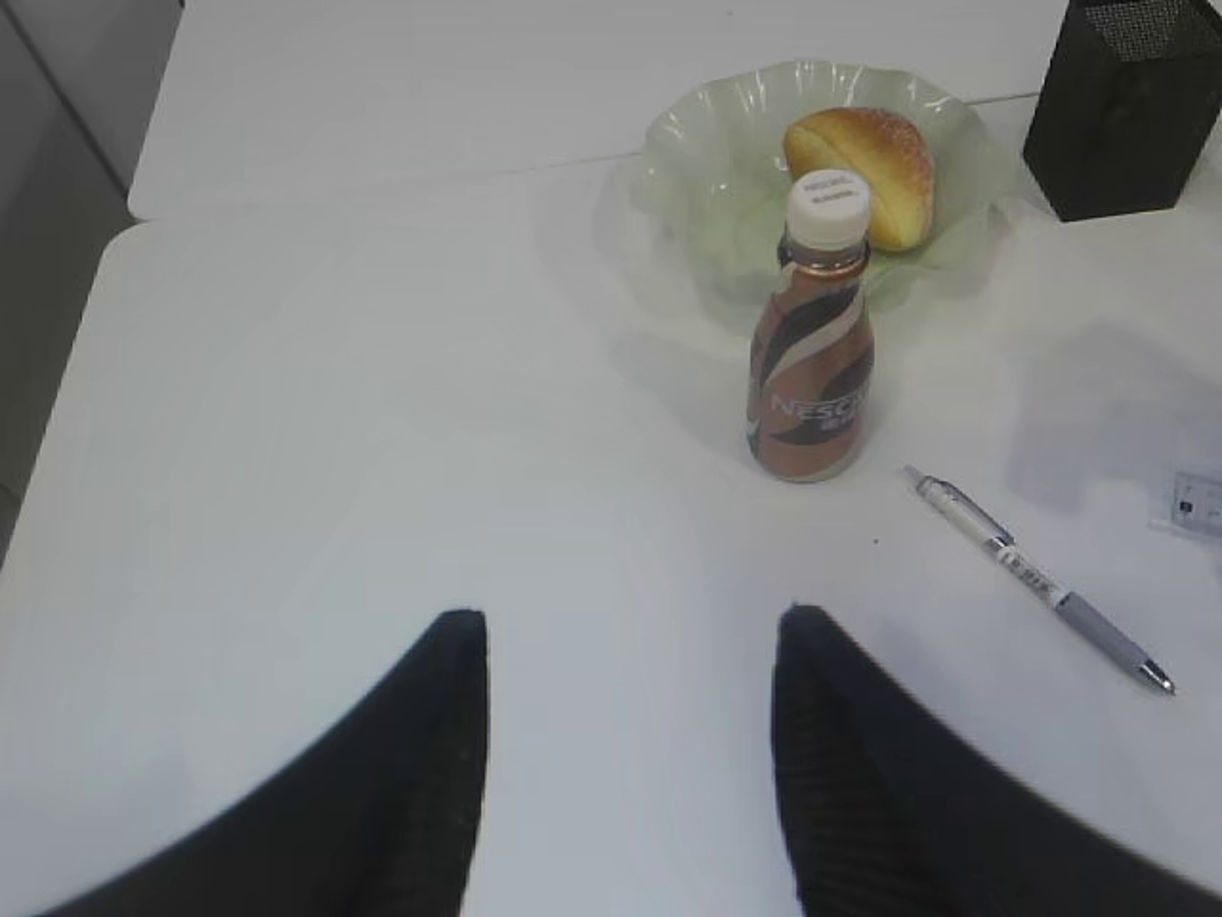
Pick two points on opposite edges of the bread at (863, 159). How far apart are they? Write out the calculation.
Real span ≈ 10.0 cm
Opposite edges: (809, 114), (931, 216)
Apparent span = √((931 − 809)² + (216 − 114)²) = 159 px
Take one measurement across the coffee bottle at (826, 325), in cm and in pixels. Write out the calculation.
Real span ≈ 4.7 cm
Opposite edges: (759, 323), (870, 327)
Apparent span = √((870 − 759)² + (327 − 323)²) = 111 px
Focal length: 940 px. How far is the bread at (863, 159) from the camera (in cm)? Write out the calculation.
Distance = focal length × real span ÷ apparent span = 940 × 10.0 ÷ 159 = 59.1 cm
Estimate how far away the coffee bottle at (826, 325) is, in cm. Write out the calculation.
Distance = focal length × real span ÷ apparent span = 940 × 4.7 ÷ 111 = 39.8 cm
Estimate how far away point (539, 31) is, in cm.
76.7
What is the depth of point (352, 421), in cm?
53.0
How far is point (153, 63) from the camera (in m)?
1.200
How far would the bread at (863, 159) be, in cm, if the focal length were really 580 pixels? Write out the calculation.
Distance = focal length × real span ÷ apparent span = 580 × 10.0 ÷ 159 = 36.5 cm
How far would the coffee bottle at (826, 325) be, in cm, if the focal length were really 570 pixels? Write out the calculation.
Distance = focal length × real span ÷ apparent span = 570 × 4.7 ÷ 111 = 24.1 cm
